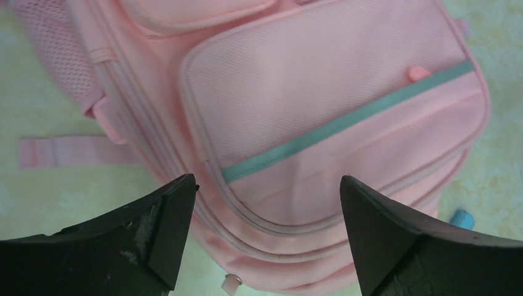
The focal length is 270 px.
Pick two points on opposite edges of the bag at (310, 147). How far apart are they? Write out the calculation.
True size ≈ 36.5 cm
Edges: (20, 147), (470, 147)
Apparent size = 470 - 20 = 450 px
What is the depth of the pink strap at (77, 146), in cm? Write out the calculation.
True size ≈ 2.6 cm
Edges: (77, 136), (78, 165)
Apparent size = √((78 - 77)² + (165 - 136)²) = 29 px
Distance = focal length · true size / apparent size = 270 · 2.6 / 29 = 24.2 cm
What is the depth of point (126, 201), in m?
0.24
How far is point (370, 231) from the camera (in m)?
0.10
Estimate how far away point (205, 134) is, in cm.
16.9
